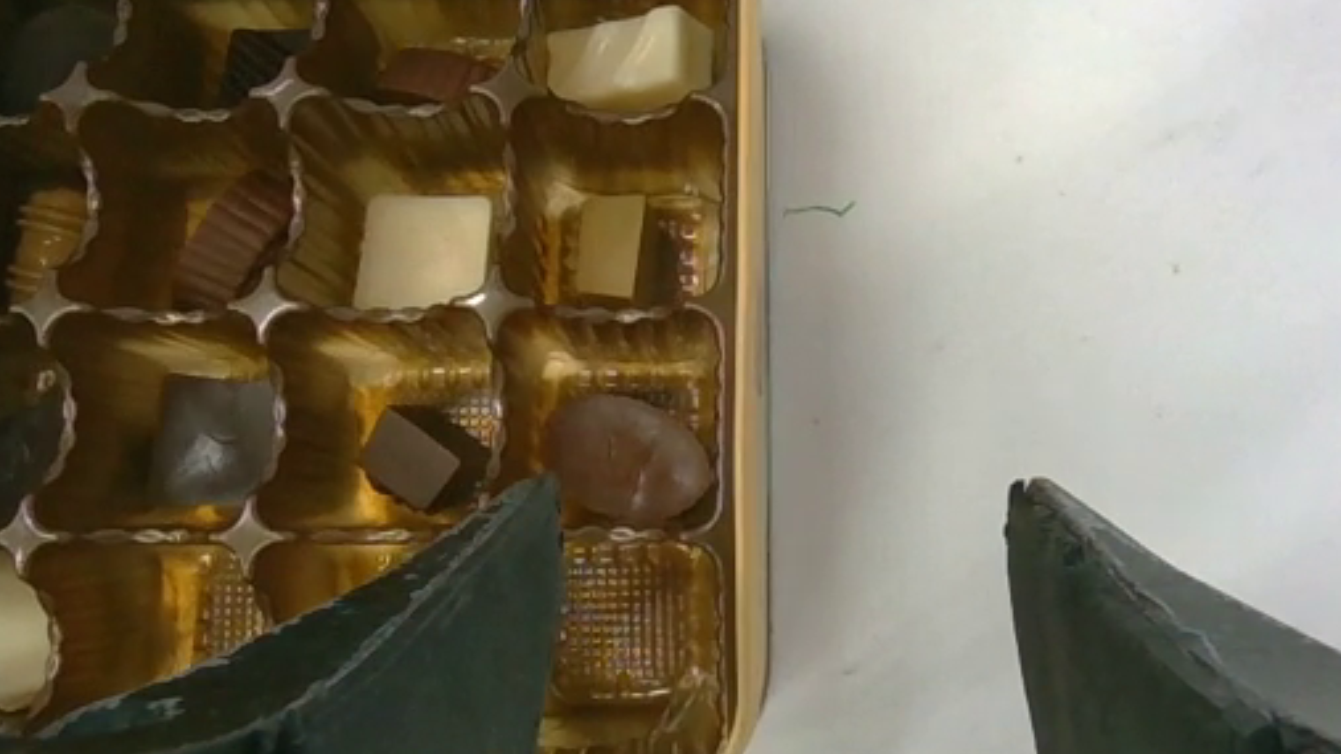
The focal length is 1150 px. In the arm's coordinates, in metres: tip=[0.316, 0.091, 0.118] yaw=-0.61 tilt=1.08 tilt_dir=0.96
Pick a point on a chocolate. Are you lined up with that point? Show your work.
Chocolate: pixel (622, 453)
Where the gripper would land if lowered vertically: (786, 541)
Gap right in the image ≈ -0.034 m
Gap up in the image ≈ 0.017 m
Image right, in the arm's axes = (cos(yaw), sin(yaw)) = (cos(-0.61), sin(-0.61)) = (0.820, -0.573)
Image up, in the arm's axes = (-sin(yaw), cos(yaw)) = (0.573, 0.820)
Move = gap right · image right + gap up · image up = -0.034 · (0.820, -0.573) + 0.017 · (0.573, 0.820) = (-0.018, 0.033) m
Target = tip + move = (0.316, 0.091) + (-0.018, 0.033) = (0.298, 0.124) m
Length of the move = √((-0.018)² + 0.033²) = 0.038 m
Lined up (within 0.02 m)? 0.038 ≥ 0.02, so no
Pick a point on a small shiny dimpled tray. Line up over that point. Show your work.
Small shiny dimpled tray: pixel (117, 281)
Where the gripper would land if lowered vertically: (786, 541)
Gap right in the image ≈ -0.134 m
Gap up in the image ≈ 0.050 m
Image right, in the arm's axes = (cos(yaw), sin(yaw)) = (cos(-0.61), sin(-0.61)) = (0.820, -0.573)
Image up, in the arm's axes = (-sin(yaw), cos(yaw)) = (0.573, 0.820)
Move = gap right · image right + gap up · image up = -0.134 · (0.820, -0.573) + 0.050 · (0.573, 0.820) = (-0.081, 0.118) m
Target = tip + move = (0.316, 0.091) + (-0.081, 0.118) = (0.235, 0.209) m
Length of the move = √((-0.081)² + 0.118²) = 0.143 m
Already lined up (within 0.02 m)? 0.143 ≥ 0.02, so no
